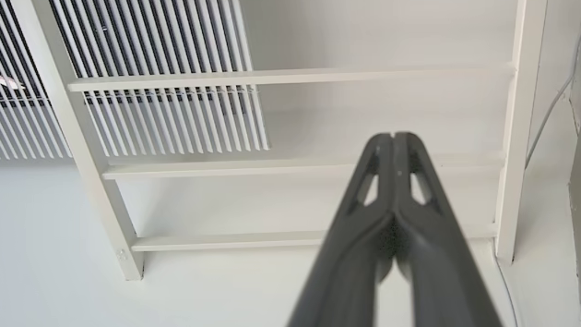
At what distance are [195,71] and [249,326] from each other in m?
0.548

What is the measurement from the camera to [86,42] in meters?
0.859

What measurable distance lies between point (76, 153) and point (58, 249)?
316mm

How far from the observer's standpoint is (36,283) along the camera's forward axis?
114.9cm

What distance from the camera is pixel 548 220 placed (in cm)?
94.7

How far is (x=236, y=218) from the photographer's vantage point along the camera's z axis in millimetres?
1076

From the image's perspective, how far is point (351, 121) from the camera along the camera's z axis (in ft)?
3.515

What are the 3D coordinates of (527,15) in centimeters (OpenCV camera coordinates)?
(37.7, -23.4, 64.8)

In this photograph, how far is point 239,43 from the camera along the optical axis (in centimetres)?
81.2

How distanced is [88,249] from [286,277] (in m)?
0.456

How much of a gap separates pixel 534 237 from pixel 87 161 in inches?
36.95

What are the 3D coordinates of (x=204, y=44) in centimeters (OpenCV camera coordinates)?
(-14.9, -21.0, 82.4)

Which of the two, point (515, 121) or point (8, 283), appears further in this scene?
point (8, 283)

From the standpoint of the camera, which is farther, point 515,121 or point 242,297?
point 242,297

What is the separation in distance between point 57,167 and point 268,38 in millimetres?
599

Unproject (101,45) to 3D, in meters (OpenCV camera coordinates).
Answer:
(-0.330, -0.211, 0.858)

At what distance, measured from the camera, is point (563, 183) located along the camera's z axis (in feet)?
3.118

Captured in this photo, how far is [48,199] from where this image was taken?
3.898 feet

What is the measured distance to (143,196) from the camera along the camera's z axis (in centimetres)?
112.6

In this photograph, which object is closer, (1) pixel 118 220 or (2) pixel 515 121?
(2) pixel 515 121

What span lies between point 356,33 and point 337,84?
0.127 meters
